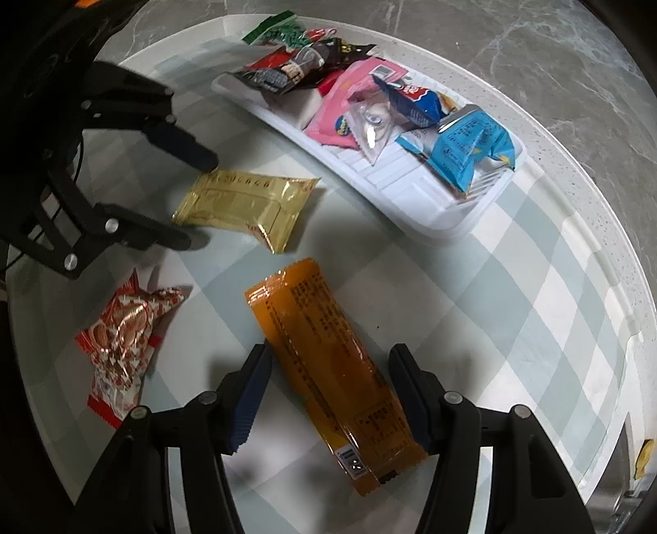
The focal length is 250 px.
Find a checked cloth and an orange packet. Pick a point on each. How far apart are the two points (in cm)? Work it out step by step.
Checked cloth: at (472, 308), depth: about 13.9 cm
Orange packet: at (328, 369), depth: about 11.5 cm
Difference in the image plane: about 9.3 cm
Depth difference = 13.9 - 11.5 = 2.4 cm
Distance = sqrt(difference in the image plane^2 + depth difference^2) = sqrt(9.3^2 + 2.4^2) = 9.6 cm
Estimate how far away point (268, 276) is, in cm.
13.9
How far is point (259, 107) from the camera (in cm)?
15.1
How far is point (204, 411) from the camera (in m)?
0.07
